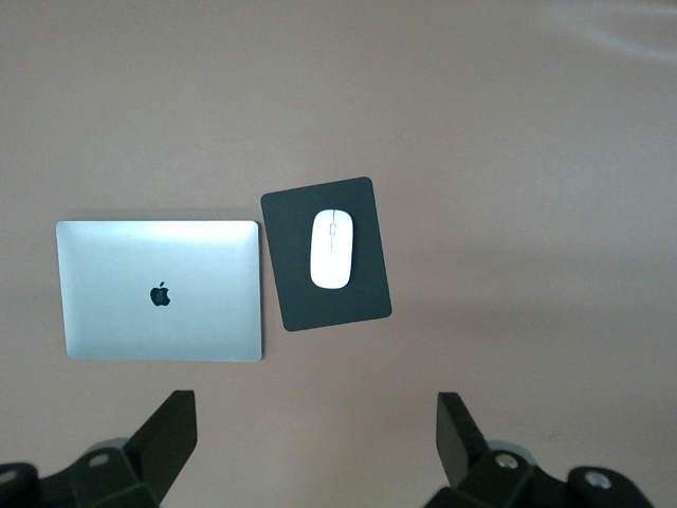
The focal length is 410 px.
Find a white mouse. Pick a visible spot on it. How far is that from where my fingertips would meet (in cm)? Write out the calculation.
Where the fingertips would meet: at (316, 413), depth ≈ 16.4 cm
White mouse: at (332, 224), depth ≈ 58.2 cm
Ahead = object depth − fingertip depth = 58.2 − 16.4 = 41.8 cm
Right of the fingertips ≈ -0.3 cm
Down from the fingertips ≈ -11.0 cm
Straight-line distance = √(ahead² + right² + down²) = √(41.8² + (-0.3)² + (-11.0)²) = 43.2 cm
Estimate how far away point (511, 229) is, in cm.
59.3
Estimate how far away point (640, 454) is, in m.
0.627
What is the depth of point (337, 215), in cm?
58.5
